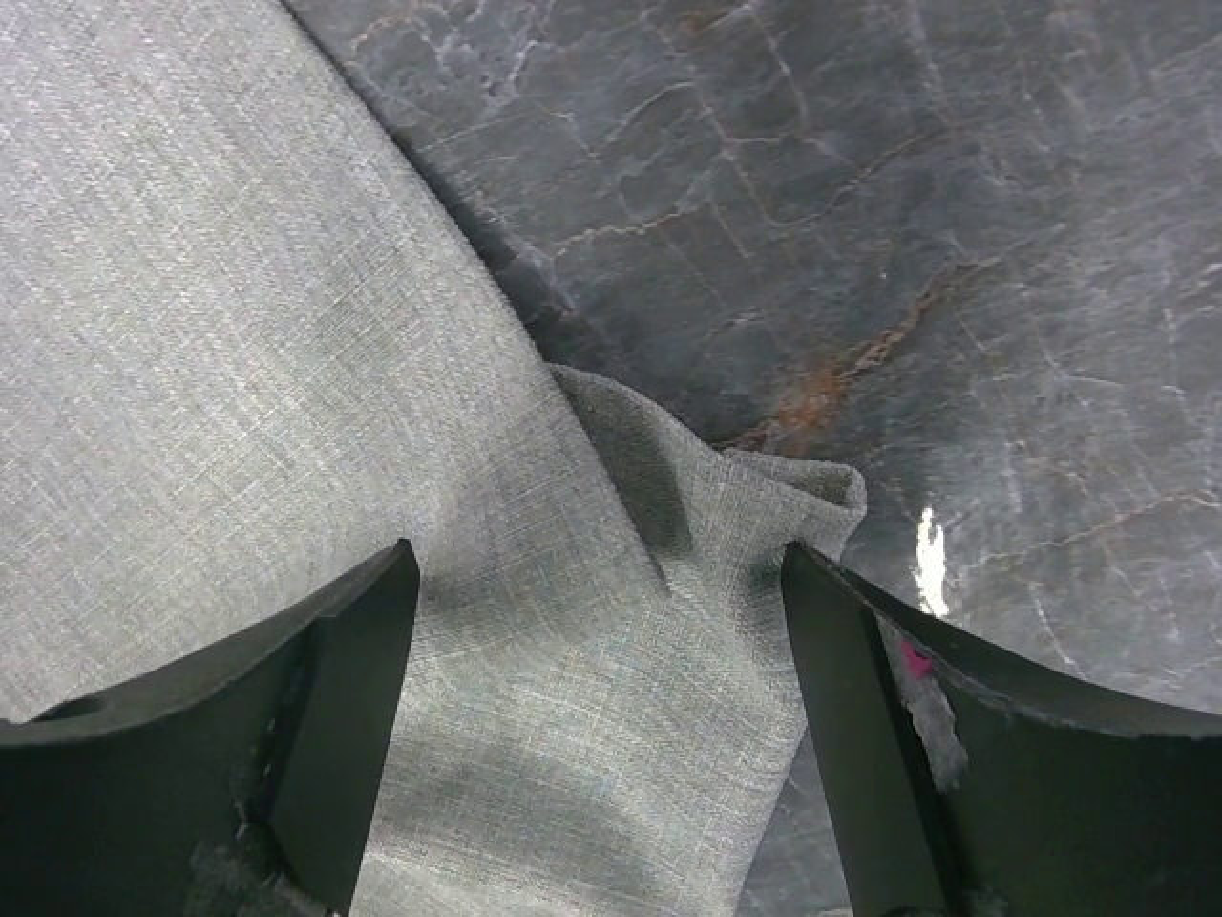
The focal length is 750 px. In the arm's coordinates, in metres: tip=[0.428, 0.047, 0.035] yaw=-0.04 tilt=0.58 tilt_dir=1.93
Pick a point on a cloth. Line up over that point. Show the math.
Cloth: pixel (270, 373)
Spot straight below the gripper: (600, 559)
Offset right in the image ≈ -0.086 m
Offset up in the image ≈ 0.031 m
Image right, in the arm's axes = (cos(yaw), sin(yaw)) = (cos(-0.04), sin(-0.04)) = (0.999, -0.040)
Image up, in the arm's axes = (-sin(yaw), cos(yaw)) = (0.040, 0.999)
Move = offset right * image right + offset up * image up = -0.086 * (0.999, -0.040) + 0.031 * (0.040, 0.999) = (-0.085, 0.034) m
Target = tip + move = (0.428, 0.047) + (-0.085, 0.034) = (0.343, 0.081) m
Distance to move = sqrt((-0.085)^2 + 0.034^2) = 0.092 m
Lined up before the move (within 0.02 m)? 0.092 >= 0.02, so no
